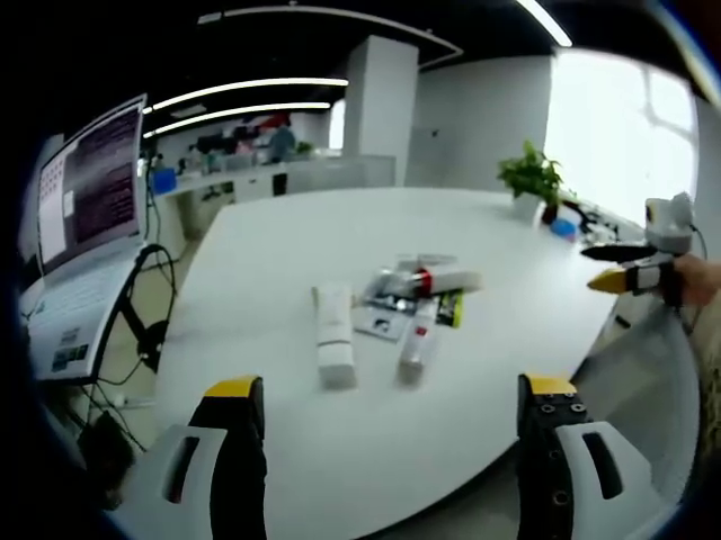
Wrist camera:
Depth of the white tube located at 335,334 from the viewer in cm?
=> 26.7 cm
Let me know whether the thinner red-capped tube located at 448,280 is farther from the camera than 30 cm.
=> yes
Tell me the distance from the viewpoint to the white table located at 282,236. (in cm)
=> 58.1 cm
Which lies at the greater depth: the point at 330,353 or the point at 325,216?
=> the point at 325,216
